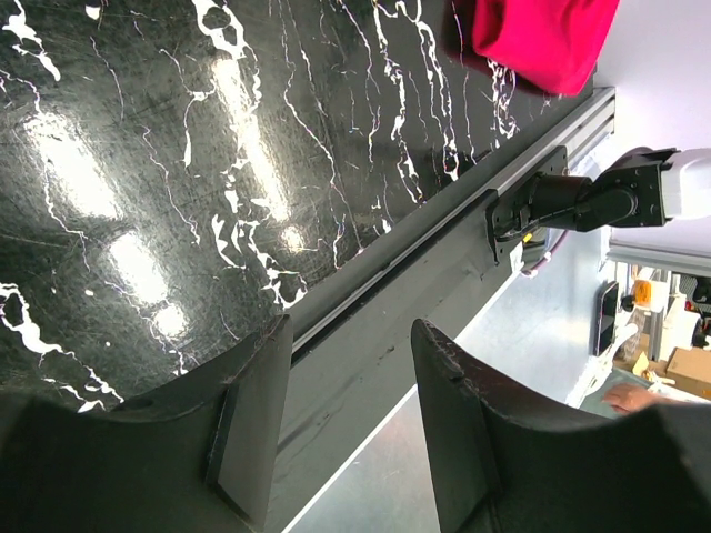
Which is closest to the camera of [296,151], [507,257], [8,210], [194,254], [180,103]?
[8,210]

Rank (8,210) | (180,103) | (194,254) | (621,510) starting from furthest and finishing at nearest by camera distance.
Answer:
(194,254), (180,103), (8,210), (621,510)

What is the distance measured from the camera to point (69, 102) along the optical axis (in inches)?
7.82

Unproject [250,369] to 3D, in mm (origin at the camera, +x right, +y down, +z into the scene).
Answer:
(-23, 22, 95)

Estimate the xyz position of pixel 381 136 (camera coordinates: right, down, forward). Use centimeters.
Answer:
(1.9, -10.7, 34.3)

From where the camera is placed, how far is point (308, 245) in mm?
313

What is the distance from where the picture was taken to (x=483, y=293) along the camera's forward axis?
0.501 metres

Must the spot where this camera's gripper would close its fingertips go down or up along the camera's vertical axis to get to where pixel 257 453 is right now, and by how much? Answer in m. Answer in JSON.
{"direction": "down", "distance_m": 0.022}

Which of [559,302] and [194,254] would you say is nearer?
[194,254]

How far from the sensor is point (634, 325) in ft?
3.685

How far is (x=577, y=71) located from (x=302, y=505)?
52.9 cm

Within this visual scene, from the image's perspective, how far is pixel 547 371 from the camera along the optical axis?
2.326 feet

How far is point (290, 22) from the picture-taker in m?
0.269

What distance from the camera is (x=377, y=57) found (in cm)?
32.5

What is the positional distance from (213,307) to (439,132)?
254 millimetres

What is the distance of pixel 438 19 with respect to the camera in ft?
1.196

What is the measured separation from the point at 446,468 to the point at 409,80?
12.90 inches

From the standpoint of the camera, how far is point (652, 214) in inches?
16.49

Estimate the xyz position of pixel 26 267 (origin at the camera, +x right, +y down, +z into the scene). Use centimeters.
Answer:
(-15.3, -0.2, 19.8)

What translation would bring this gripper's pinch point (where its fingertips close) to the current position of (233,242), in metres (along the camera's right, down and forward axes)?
(-0.075, -0.037, 0.122)

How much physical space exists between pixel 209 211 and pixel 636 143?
0.744 metres

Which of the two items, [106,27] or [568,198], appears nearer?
[106,27]

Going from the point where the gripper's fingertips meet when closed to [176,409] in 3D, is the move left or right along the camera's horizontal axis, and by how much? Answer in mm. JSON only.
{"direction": "left", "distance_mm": 27}

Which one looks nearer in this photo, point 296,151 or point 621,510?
point 621,510

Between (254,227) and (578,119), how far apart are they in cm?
54.2

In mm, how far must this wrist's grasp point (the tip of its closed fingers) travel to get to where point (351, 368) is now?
226

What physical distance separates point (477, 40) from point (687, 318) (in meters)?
1.332
